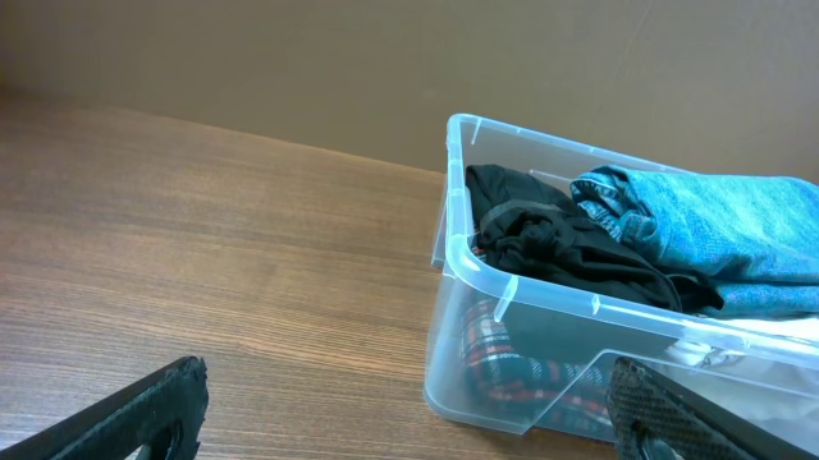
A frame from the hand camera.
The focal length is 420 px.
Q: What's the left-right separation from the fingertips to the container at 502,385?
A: It comes to 55 millimeters right.
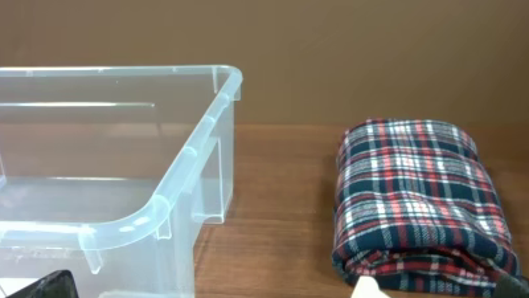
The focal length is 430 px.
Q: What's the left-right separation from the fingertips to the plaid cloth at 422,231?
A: It comes to 94 millimeters right.
